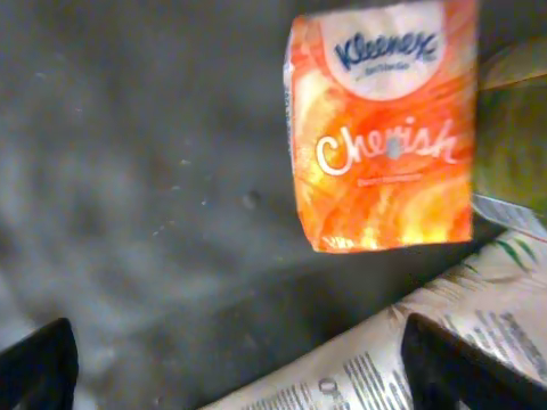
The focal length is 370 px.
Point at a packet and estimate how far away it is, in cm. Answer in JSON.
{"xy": [381, 63], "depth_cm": 10.8}
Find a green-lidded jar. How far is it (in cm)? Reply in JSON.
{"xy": [540, 137], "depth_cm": 9.3}
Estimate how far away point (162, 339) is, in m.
0.15
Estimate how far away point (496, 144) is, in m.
0.11
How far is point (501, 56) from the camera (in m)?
0.12
